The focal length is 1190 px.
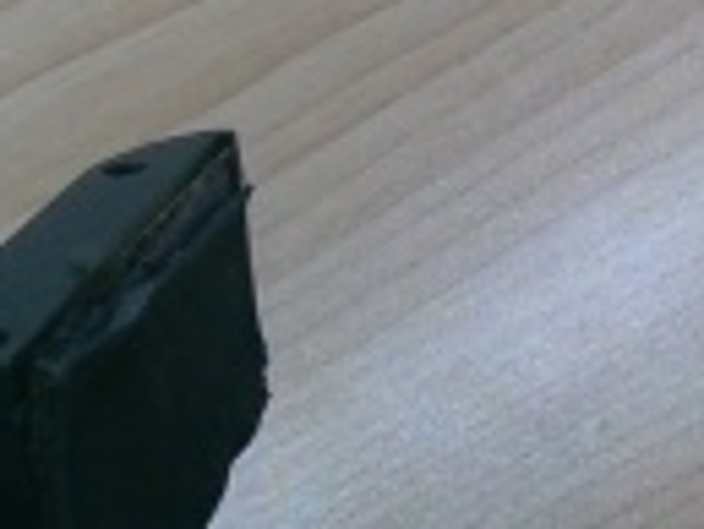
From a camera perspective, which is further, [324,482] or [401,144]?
[401,144]

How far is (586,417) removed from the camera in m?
0.15

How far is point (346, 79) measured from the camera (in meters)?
0.18

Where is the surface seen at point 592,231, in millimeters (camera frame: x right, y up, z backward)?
(34, 5, -163)

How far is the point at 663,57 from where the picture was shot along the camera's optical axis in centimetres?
17.5

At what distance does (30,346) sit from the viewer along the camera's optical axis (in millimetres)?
78

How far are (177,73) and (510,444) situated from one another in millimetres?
74

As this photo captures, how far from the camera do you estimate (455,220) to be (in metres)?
0.17

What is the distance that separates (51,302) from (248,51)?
10.4 cm

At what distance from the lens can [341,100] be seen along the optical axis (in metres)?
0.18

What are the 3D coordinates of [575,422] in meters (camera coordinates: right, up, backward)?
(0.029, -0.020, -0.151)

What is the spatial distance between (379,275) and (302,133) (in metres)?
0.03

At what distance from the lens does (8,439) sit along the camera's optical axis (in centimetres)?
7.7

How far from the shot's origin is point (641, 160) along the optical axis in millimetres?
167

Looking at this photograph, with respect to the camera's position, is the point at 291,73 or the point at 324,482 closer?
the point at 324,482

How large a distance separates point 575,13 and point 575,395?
2.45 inches

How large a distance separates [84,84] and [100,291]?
10.1 cm

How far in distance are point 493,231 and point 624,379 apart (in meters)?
0.03

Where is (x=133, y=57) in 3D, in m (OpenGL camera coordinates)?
(-0.031, 0.030, -0.183)

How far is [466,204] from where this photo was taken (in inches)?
6.56
